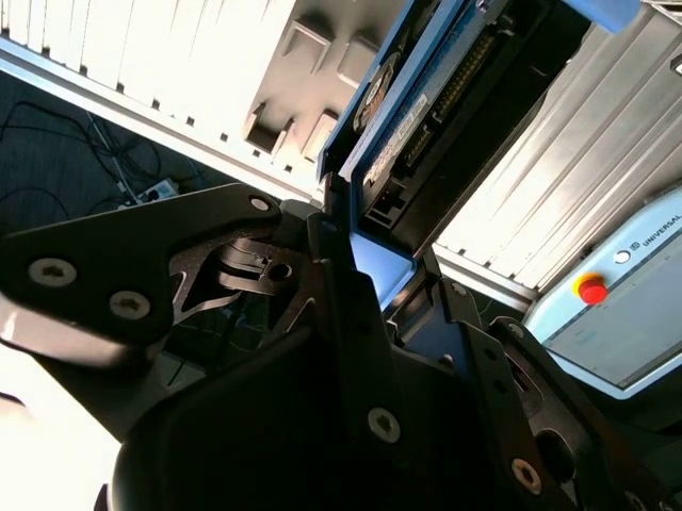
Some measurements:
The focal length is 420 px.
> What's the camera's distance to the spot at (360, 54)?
I'd say 39.5 centimeters.
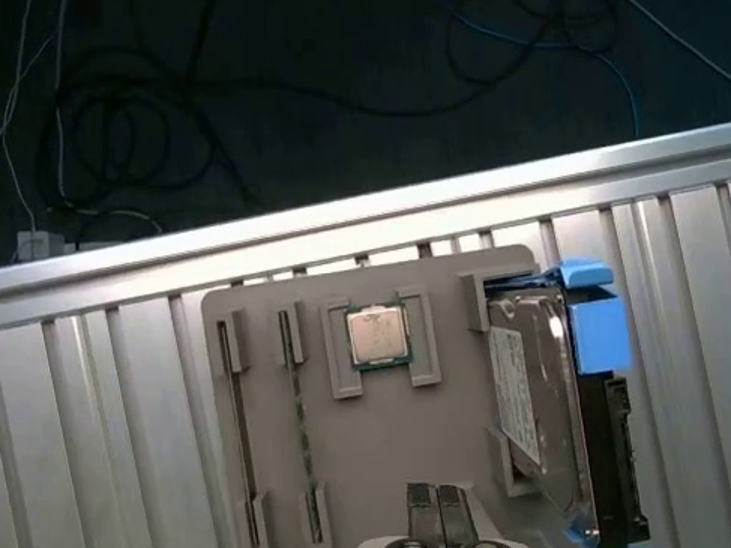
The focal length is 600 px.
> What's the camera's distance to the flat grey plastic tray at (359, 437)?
I'd say 36.0 centimeters.
